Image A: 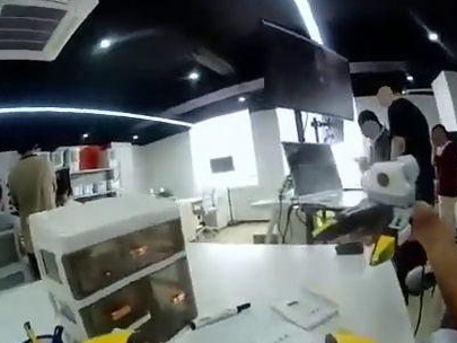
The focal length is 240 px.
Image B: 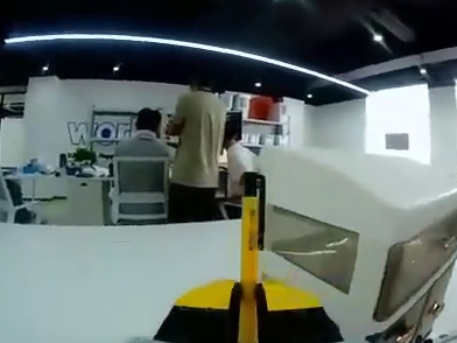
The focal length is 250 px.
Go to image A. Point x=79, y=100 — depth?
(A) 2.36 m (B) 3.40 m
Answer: (B)
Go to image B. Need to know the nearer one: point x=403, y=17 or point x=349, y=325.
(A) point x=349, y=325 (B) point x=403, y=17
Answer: (A)
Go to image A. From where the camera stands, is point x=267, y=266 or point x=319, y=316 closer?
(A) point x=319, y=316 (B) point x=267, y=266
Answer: (A)
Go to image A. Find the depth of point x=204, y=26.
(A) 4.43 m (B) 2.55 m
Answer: (B)
